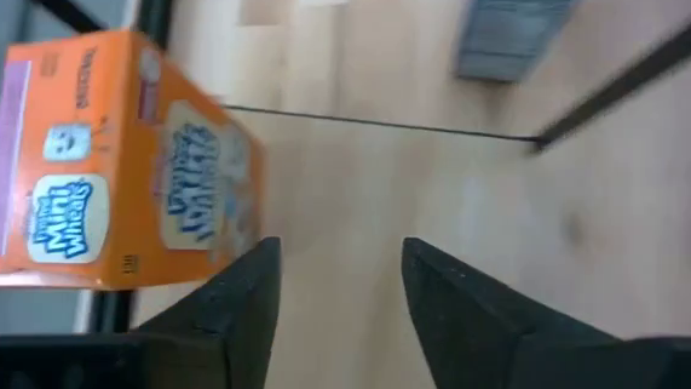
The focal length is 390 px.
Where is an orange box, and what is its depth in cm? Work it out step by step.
Position in the image: (125, 186)
Edge pixels: (115, 289), (122, 31)
Size in the image = √((122 − 115)² + (289 − 31)²) = 258 px
True size ≈ 6.9 cm
Distance = focal length × true size / size in the image = 390 × 6.9 / 258 = 10.4 cm
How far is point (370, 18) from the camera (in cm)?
27.3
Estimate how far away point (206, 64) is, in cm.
29.0
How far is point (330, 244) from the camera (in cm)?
20.7
